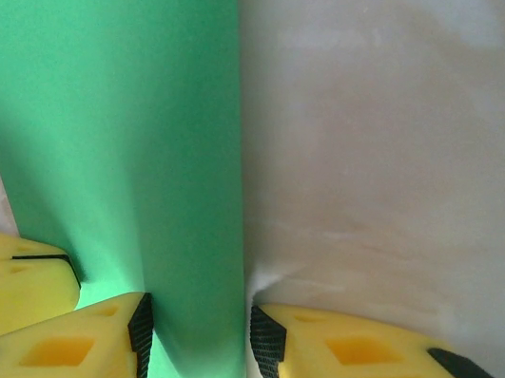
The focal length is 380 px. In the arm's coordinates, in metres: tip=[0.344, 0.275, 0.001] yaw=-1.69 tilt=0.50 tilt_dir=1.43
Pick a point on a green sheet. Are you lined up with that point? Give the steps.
Green sheet: at (98, 40)
Where the gripper would land: (211, 309)
Error right in the picture ~ -0.024 m
Error up in the picture ~ 0.064 m
Picture right, in the arm's axes = (cos(yaw), sin(yaw)) = (cos(-1.69), sin(-1.69)) = (-0.119, -0.993)
Picture up, in the arm's axes = (-sin(yaw), cos(yaw)) = (0.993, -0.119)
Move = error right * picture right + error up * picture up = -0.024 * (-0.119, -0.993) + 0.064 * (0.993, -0.119) = (0.066, 0.016) m
Target = tip + move = (0.344, 0.275) + (0.066, 0.016) = (0.410, 0.291) m
Distance to move = sqrt(0.066**2 + 0.016**2) = 0.068 m
Lined up (within 0.02 m)? 0.068 >= 0.02, so no
